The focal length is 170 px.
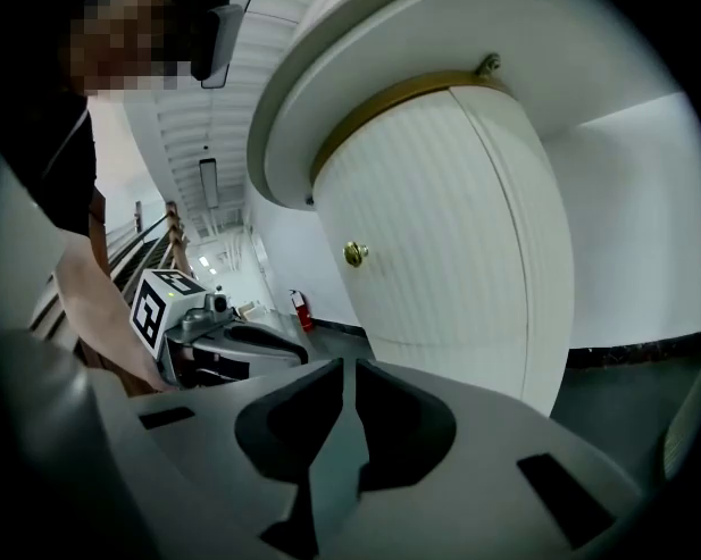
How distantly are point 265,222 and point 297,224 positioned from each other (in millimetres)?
1156

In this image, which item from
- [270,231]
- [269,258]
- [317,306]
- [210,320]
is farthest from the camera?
[269,258]

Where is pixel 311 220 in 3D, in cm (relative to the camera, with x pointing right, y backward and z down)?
(-30.3, -127.9, -46.3)

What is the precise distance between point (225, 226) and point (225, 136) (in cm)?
290.3

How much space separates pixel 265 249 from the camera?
9.185 ft

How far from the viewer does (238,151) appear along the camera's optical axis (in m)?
1.922

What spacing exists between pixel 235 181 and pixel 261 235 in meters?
1.250

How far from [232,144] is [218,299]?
2902 millimetres

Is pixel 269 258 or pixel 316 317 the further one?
pixel 269 258

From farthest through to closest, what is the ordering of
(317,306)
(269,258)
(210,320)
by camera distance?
1. (269,258)
2. (317,306)
3. (210,320)

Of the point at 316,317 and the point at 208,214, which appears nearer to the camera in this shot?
the point at 316,317

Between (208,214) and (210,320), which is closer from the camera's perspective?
(210,320)

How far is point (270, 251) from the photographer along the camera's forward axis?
100.03 inches

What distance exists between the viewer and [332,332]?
5.497ft

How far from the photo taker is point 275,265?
101.42 inches

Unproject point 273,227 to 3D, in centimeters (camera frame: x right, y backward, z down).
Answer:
(-101.7, -208.4, -68.6)

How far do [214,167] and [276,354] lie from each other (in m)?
2.758

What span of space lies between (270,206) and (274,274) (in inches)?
52.06

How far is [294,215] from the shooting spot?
1474 millimetres

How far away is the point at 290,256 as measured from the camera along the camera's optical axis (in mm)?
1922

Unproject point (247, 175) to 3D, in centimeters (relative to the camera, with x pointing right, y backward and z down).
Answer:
(-182.5, -246.0, -183.8)

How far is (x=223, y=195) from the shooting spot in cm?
273.7

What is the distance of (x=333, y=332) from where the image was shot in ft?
5.452
